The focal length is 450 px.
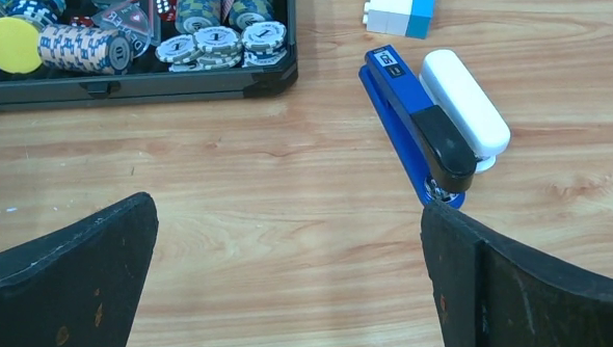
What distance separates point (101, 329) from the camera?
0.364ft

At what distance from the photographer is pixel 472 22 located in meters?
0.433

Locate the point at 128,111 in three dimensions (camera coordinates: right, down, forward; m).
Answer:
(-0.164, -0.057, 0.408)

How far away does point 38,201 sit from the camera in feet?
1.240

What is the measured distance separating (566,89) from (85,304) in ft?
1.404

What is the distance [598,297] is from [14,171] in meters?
0.442

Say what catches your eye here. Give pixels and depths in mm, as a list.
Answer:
- dark blue stapler [419, 128]: 332 mm

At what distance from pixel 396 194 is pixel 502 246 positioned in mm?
273

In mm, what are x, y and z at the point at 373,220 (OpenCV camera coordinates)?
(54, 38, 362)

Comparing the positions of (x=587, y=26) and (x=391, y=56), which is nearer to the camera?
(x=391, y=56)

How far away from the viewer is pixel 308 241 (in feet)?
1.174

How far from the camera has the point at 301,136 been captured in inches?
15.44

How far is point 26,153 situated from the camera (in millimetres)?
395

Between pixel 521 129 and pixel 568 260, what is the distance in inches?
4.51

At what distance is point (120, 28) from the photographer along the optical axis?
39.7 cm

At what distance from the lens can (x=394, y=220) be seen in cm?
36.2

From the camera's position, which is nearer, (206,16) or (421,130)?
(421,130)

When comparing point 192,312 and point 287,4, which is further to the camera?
point 287,4
